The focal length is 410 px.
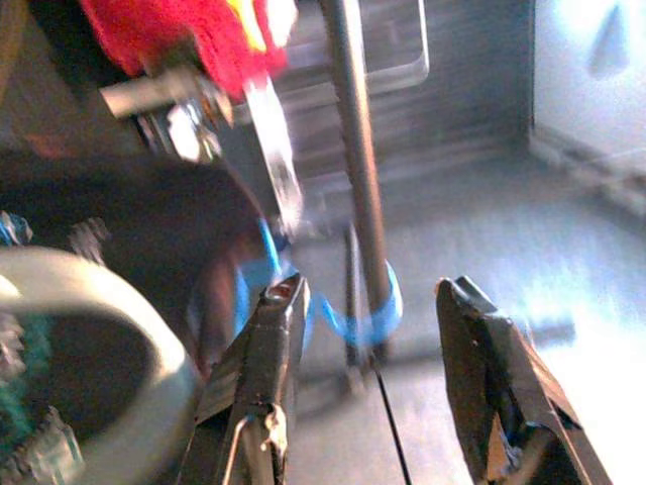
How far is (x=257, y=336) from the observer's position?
79 mm

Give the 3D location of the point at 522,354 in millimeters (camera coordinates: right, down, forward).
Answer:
(36, 21, 73)

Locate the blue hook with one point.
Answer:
(379,313)

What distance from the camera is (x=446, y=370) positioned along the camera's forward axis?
3.95 inches

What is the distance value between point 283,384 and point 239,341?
1.4 cm

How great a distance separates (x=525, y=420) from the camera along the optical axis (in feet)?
0.204

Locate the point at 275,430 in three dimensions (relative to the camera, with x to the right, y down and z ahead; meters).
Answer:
(-0.008, 0.031, 0.065)

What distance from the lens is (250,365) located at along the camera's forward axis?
0.238ft

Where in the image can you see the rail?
(353, 152)

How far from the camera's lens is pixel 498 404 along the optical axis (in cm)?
6.9

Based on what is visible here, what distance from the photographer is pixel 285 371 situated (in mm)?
72

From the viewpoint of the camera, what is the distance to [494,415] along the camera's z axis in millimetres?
71

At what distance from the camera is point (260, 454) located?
64mm

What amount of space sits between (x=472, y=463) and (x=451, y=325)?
0.027 meters
